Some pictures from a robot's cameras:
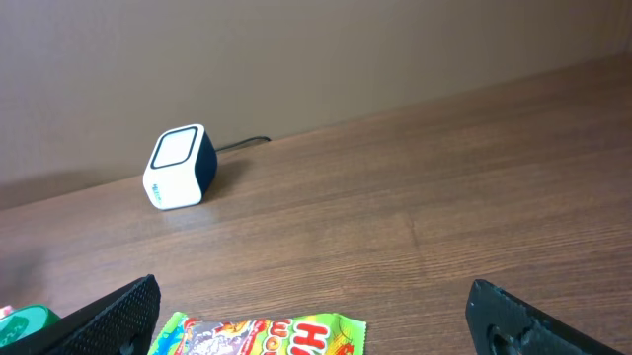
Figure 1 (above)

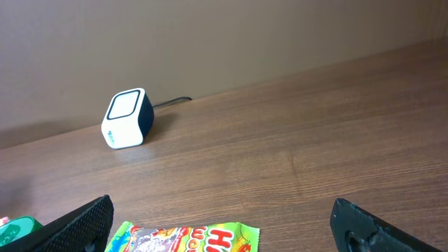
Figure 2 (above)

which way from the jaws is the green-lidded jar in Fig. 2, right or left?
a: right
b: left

b

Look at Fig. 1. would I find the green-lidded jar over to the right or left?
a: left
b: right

a

